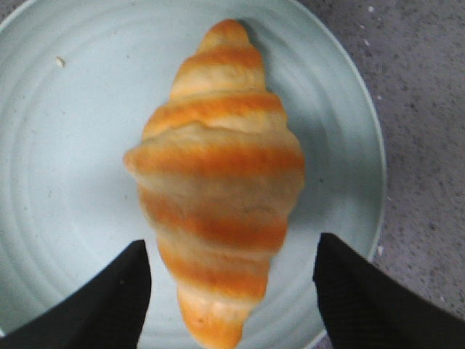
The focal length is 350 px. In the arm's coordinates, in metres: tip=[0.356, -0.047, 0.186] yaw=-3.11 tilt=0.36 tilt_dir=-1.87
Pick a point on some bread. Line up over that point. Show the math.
Bread: pixel (216, 163)
Going straight down, the gripper lands at: (227, 242)
Gap right in the image: about -0.004 m
Gap up in the image: about 0.033 m
Image right, in the arm's axes = (cos(yaw), sin(yaw)) = (cos(-3.11), sin(-3.11)) = (-1.000, -0.032)
Image up, in the arm's axes = (-sin(yaw), cos(yaw)) = (0.032, -1.000)
Move = gap right * image right + gap up * image up = -0.004 * (-1.000, -0.032) + 0.033 * (0.032, -1.000) = (0.005, -0.033) m
Target = tip + move = (0.356, -0.047) + (0.005, -0.033) = (0.361, -0.080) m
Length of the move = sqrt(0.005^2 + (-0.033)^2) = 0.033 m
Lined up before moving (within 0.02 m)? 0.033 >= 0.02, so no
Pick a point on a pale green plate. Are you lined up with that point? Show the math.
Pale green plate: pixel (71, 118)
Going straight down, the gripper lands at: (227, 242)
Gap right in the image: about -0.071 m
Gap up in the image: about 0.057 m
Image right, in the arm's axes = (cos(yaw), sin(yaw)) = (cos(-3.11), sin(-3.11)) = (-1.000, -0.032)
Image up, in the arm's axes = (-sin(yaw), cos(yaw)) = (0.032, -1.000)
Move = gap right * image right + gap up * image up = -0.071 * (-1.000, -0.032) + 0.057 * (0.032, -1.000) = (0.073, -0.055) m
Target = tip + move = (0.356, -0.047) + (0.073, -0.055) = (0.429, -0.102) m
Length of the move = sqrt(0.073^2 + (-0.055)^2) = 0.091 m
Lined up (within 0.02 m)? 0.091 >= 0.02, so no
